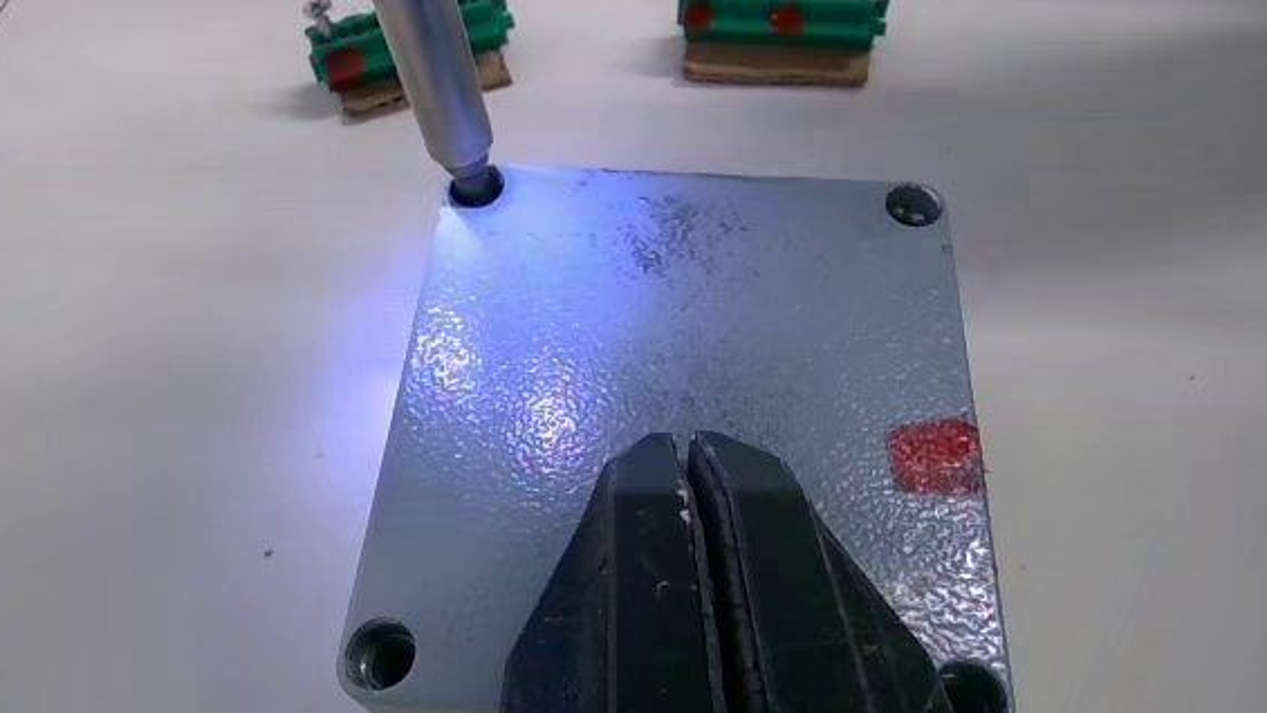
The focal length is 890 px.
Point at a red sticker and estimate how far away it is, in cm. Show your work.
Pixel: (936, 456)
Opposite edges: (891, 457), (981, 457)
Apparent span = 981 - 891 = 90 px
Actual span ≈ 1.1 cm
Depth = focal length * actual span / apparent span = 890 * 1.1 / 90 = 10.9 cm
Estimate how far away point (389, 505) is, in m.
0.104
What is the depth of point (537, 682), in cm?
6.4
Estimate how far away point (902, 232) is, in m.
0.122
